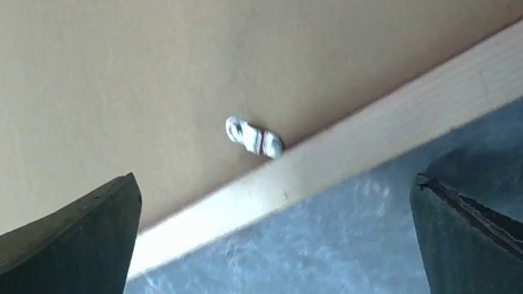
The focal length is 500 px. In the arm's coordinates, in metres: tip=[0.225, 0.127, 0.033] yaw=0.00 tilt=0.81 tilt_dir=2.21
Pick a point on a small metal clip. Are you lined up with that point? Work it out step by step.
Small metal clip: at (259, 140)
Going straight down, the gripper lands at: (310, 165)
Error right in the picture ≈ -0.021 m
Error up in the picture ≈ 0.006 m
Picture right, in the arm's axes = (cos(yaw), sin(yaw)) = (cos(0.00), sin(0.00)) = (1.000, 0.000)
Picture up, in the arm's axes = (-sin(yaw), cos(yaw)) = (0.000, 1.000)
Move = error right · picture right + error up · picture up = -0.021 · (1.000, 0.000) + 0.006 · (0.000, 1.000) = (-0.021, 0.006) m
Goal = tip + move = (0.225, 0.127) + (-0.021, 0.006) = (0.204, 0.133) m
Length of the move = √((-0.021)² + 0.006²) = 0.022 m
Lined up (within 0.02 m)? 0.022 ≥ 0.02, so no
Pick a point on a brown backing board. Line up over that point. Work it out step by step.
Brown backing board: at (77, 2)
Going straight down, the gripper lands at: (310, 165)
Error right in the picture ≈ -0.114 m
Error up in the picture ≈ 0.053 m
Picture right, in the arm's axes = (cos(yaw), sin(yaw)) = (cos(0.00), sin(0.00)) = (1.000, 0.000)
Picture up, in the arm's axes = (-sin(yaw), cos(yaw)) = (0.000, 1.000)
Move = error right · picture right + error up · picture up = -0.114 · (1.000, 0.000) + 0.053 · (0.000, 1.000) = (-0.114, 0.053) m
Goal = tip + move = (0.225, 0.127) + (-0.114, 0.053) = (0.111, 0.180) m
Length of the move = √((-0.114)² + 0.053²) = 0.126 m
Lined up before the move (within 0.02 m)? 0.126 ≥ 0.02, so no
